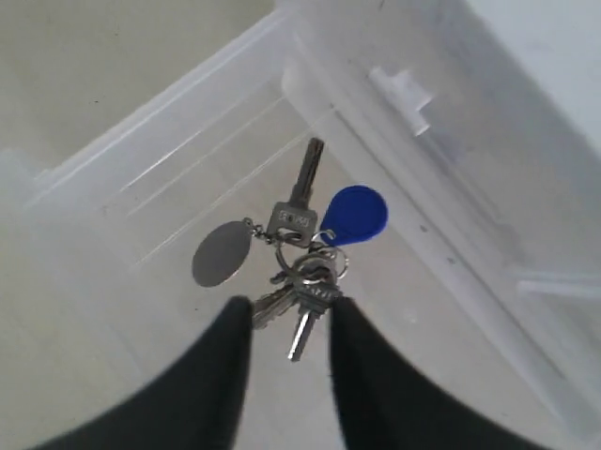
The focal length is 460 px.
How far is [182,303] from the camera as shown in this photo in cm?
31.6

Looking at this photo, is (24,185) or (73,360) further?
(73,360)

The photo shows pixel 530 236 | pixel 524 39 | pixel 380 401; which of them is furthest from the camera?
pixel 530 236

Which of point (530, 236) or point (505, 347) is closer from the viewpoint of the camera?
point (530, 236)

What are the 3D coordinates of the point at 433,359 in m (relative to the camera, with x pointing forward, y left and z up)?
(0.327, -0.094, -0.108)

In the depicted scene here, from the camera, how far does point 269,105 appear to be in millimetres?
344

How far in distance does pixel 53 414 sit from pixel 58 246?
0.107m

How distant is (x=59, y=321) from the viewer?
30.6cm

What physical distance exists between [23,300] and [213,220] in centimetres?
13.2

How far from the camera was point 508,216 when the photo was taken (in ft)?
0.585

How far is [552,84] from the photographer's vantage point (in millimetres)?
112

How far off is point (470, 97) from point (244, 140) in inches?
8.56

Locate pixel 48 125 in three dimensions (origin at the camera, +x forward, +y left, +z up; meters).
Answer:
(0.323, 0.173, 0.056)

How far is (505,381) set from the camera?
0.330 m

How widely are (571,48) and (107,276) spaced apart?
291 millimetres

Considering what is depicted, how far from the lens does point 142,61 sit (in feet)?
1.108

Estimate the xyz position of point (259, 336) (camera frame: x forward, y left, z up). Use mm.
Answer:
(318, 27, -90)

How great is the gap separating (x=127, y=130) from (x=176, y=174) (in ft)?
0.446

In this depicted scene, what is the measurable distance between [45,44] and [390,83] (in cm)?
27.8

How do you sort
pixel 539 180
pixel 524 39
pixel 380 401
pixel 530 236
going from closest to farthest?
pixel 380 401 < pixel 524 39 < pixel 539 180 < pixel 530 236

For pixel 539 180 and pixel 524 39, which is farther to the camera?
pixel 539 180

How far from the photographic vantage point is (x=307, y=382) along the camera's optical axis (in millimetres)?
316

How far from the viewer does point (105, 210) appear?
0.319 meters
